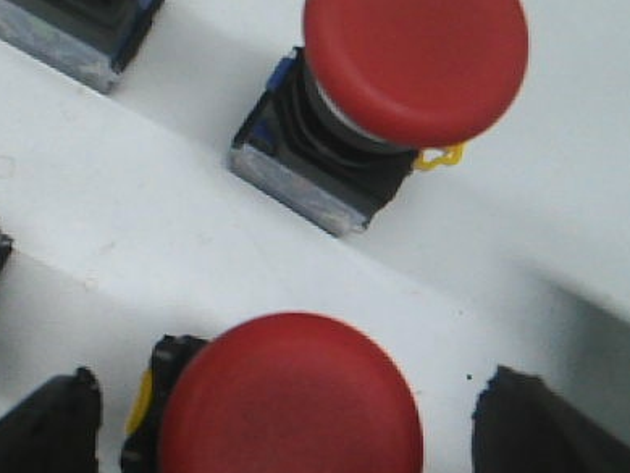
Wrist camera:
(1) Find the distance between the red mushroom-head button at (289, 447) and the camera.
A: 162 millimetres
B: 110 millimetres
Solution: B
(2) At what distance from the camera does the spot at pixel (86, 179) appear?
A: 394 millimetres
B: 848 millimetres
C: 183 millimetres
D: 1824 millimetres
Solution: C
(3) If you measured from the camera, how much farther would the spot at pixel (37, 70) be than the spot at pixel (205, 389)?
A: 35 millimetres
B: 76 millimetres
Solution: B
(4) For the log: distance between the spot at pixel (86, 179) and the red mushroom-head button at (289, 447)?
A: 30 millimetres
B: 54 millimetres
C: 98 millimetres
Solution: C
(5) How far away does the spot at pixel (63, 294) sit from the point where this was shot?
A: 85 millimetres
B: 59 millimetres
C: 123 millimetres
D: 177 millimetres
Solution: D
(6) Depth reading at the spot at pixel (68, 221)?
A: 100 millimetres
B: 586 millimetres
C: 180 millimetres
D: 325 millimetres
Solution: C
(7) Tell me which of the spot at pixel (478, 430) and the spot at pixel (117, 468) sits nearer to the lens.
A: the spot at pixel (117, 468)
B: the spot at pixel (478, 430)
Solution: B
